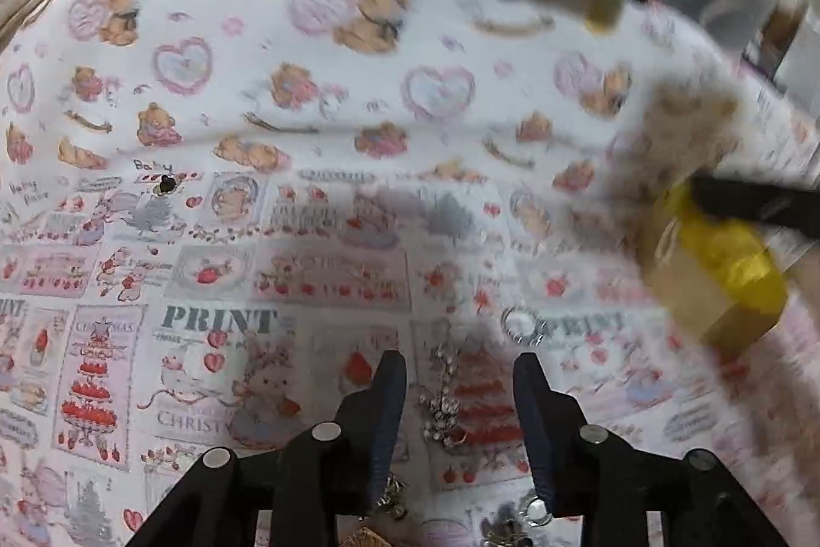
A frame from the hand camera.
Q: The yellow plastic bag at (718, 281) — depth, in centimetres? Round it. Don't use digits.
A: seventeen centimetres
